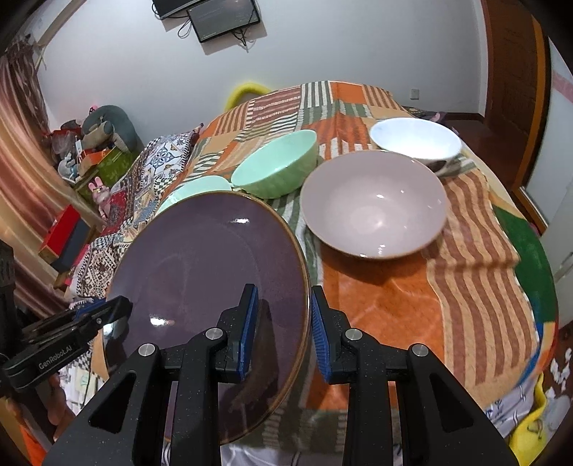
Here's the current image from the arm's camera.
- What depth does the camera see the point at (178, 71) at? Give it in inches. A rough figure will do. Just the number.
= 43
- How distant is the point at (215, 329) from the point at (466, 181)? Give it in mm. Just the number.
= 326
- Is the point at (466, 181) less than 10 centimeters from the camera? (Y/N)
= N
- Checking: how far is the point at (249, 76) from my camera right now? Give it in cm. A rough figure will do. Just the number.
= 120
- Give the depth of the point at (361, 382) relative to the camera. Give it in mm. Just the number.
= 52
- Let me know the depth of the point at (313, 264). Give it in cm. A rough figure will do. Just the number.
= 23
